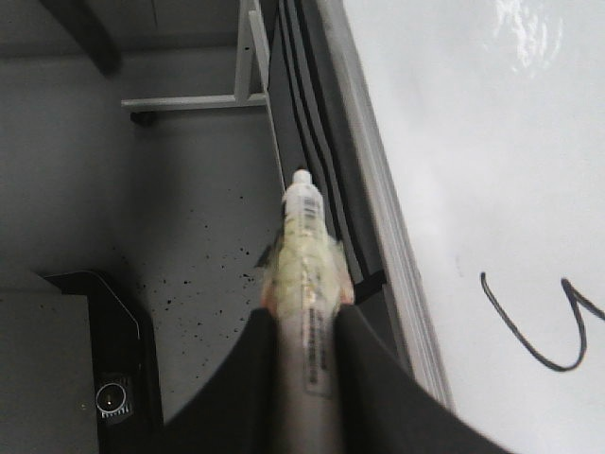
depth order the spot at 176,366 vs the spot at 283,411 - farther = the spot at 176,366
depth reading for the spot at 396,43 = 30.5 cm
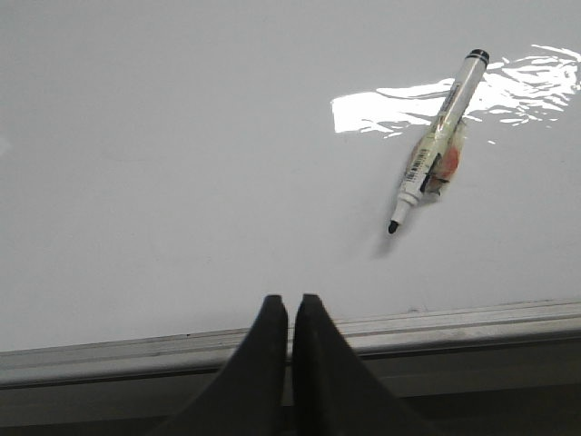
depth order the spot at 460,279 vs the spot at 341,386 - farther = the spot at 460,279
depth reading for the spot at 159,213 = 30.9 cm
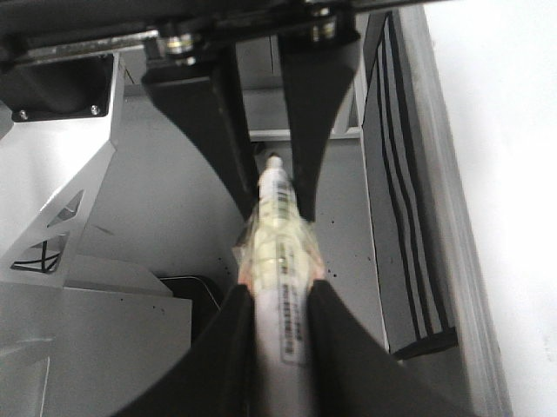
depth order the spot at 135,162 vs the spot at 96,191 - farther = the spot at 135,162
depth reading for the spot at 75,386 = 53.2 cm
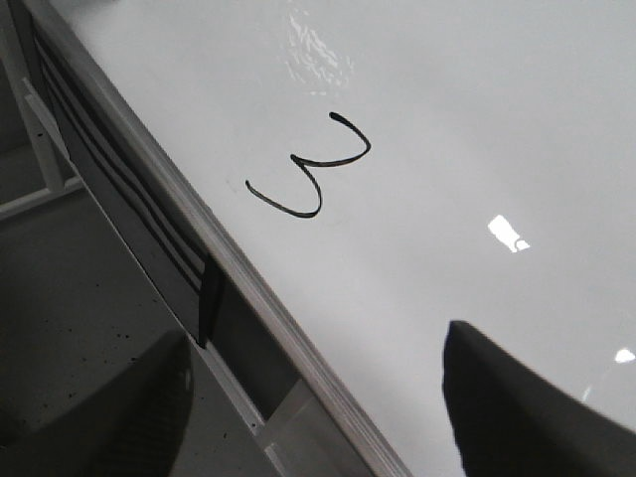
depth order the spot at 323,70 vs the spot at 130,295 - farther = the spot at 130,295
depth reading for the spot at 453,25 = 26.4 cm
